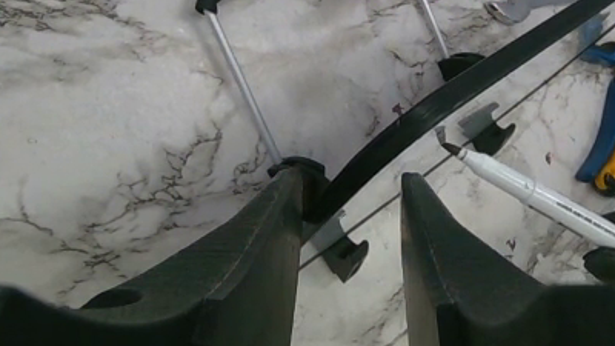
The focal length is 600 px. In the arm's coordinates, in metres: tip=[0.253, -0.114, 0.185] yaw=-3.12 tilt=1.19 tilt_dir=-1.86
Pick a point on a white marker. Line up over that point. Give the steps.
White marker: at (529, 192)
Where the gripper would land: (144, 209)
Error right in the image ≈ 0.085 m
Error up in the image ≈ 0.002 m
Image right, in the arm's axes = (cos(yaw), sin(yaw)) = (cos(-3.12), sin(-3.12)) = (-1.000, -0.022)
Image up, in the arm's axes = (-sin(yaw), cos(yaw)) = (0.022, -1.000)
Move = error right × image right + error up × image up = 0.085 × (-1.000, -0.022) + 0.002 × (0.022, -1.000) = (-0.085, -0.004) m
Goal = tip + move = (0.253, -0.114) + (-0.085, -0.004) = (0.168, -0.118) m
Distance to move = √((-0.085)² + (-0.004)²) = 0.085 m
Lined up to begin with (within 0.02 m)? 0.085 ≥ 0.02, so no
